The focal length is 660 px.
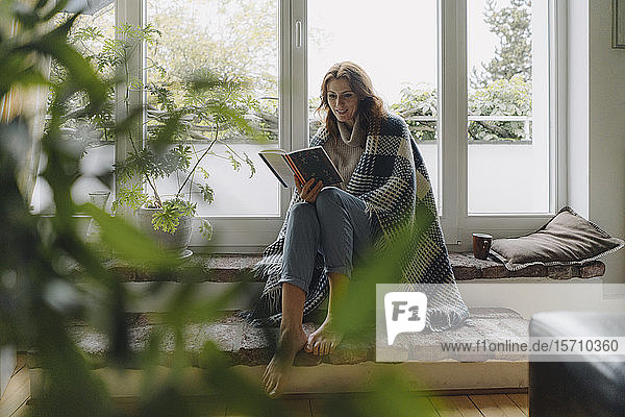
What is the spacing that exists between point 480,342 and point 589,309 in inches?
33.4

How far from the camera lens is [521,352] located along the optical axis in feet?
8.06

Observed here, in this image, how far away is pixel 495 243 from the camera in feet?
9.95

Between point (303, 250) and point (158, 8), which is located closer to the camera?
point (303, 250)

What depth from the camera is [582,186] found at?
10.3 ft

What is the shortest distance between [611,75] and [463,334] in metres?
1.47

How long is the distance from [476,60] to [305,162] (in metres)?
1.22

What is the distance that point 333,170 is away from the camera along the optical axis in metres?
2.53

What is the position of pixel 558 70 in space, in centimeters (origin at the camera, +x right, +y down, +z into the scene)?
(121, -68, 323)

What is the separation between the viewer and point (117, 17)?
122 inches

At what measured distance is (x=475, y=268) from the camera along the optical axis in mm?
2838

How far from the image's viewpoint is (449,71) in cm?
319

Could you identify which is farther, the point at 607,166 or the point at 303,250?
the point at 607,166

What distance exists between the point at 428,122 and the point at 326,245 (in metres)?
1.13

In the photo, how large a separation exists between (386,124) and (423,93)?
560 millimetres

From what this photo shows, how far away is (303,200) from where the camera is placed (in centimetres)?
252

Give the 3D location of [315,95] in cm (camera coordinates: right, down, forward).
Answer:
(1, -54, 317)

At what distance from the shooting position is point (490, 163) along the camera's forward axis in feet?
10.8

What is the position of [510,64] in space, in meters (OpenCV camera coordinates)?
(0.98, -0.71, 3.26)

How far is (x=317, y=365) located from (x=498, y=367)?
726 millimetres
